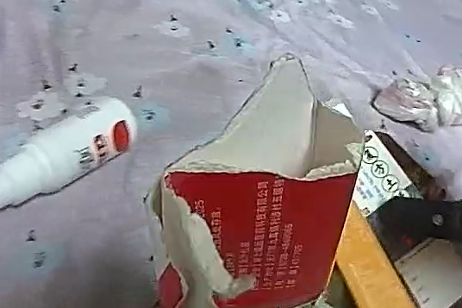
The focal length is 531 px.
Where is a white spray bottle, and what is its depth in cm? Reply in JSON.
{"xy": [57, 155], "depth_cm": 25.7}
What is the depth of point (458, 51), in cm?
51.2
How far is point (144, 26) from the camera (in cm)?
38.3
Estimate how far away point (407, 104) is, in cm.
37.6
